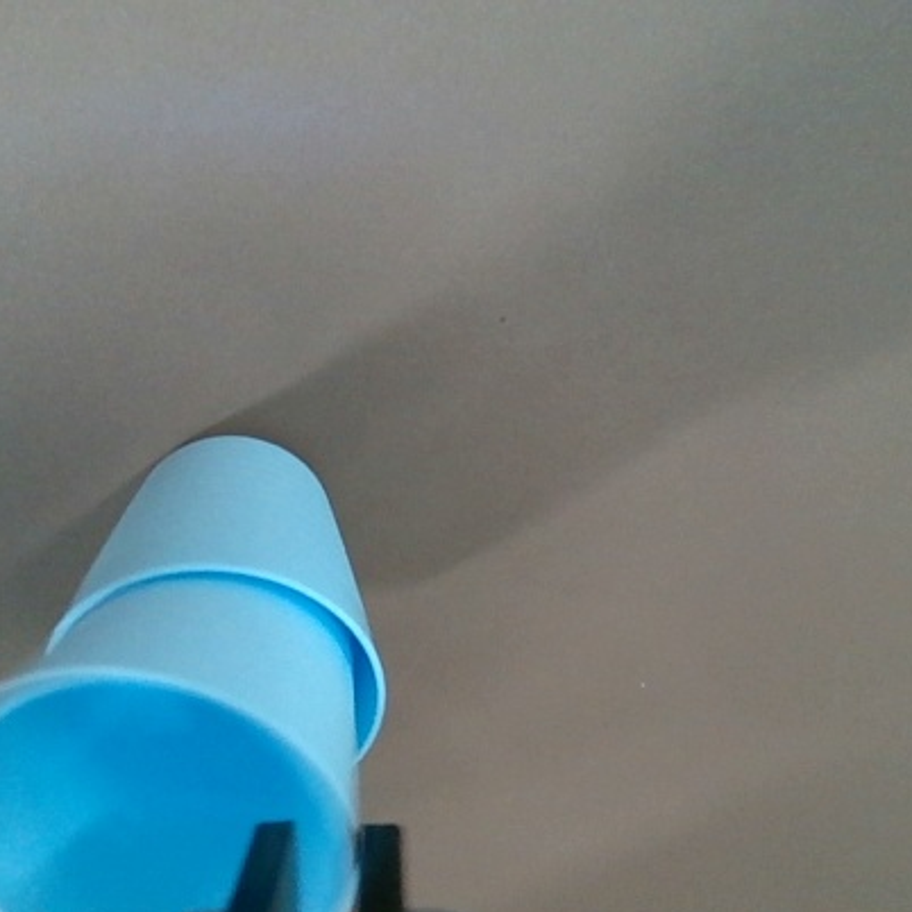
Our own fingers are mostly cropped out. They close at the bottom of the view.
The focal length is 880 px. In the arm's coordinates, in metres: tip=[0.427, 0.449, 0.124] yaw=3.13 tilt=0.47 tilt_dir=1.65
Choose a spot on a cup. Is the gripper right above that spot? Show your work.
Cup: at (248, 713)
Where the gripper would land: (329, 867)
Error right in the picture ~ -0.011 m
Error up in the picture ~ 0.045 m
Picture right, in the arm's axes = (cos(yaw), sin(yaw)) = (cos(3.13), sin(3.13)) = (-1.000, 0.012)
Picture up, in the arm's axes = (-sin(yaw), cos(yaw)) = (-0.012, -1.000)
Move = error right * picture right + error up * picture up = -0.011 * (-1.000, 0.012) + 0.045 * (-0.012, -1.000) = (0.010, -0.045) m
Goal = tip + move = (0.427, 0.449) + (0.010, -0.045) = (0.437, 0.404) m
Length of the move = sqrt(0.010**2 + (-0.045)**2) = 0.046 m
Lined up (within 0.02 m)? 0.046 >= 0.02, so no
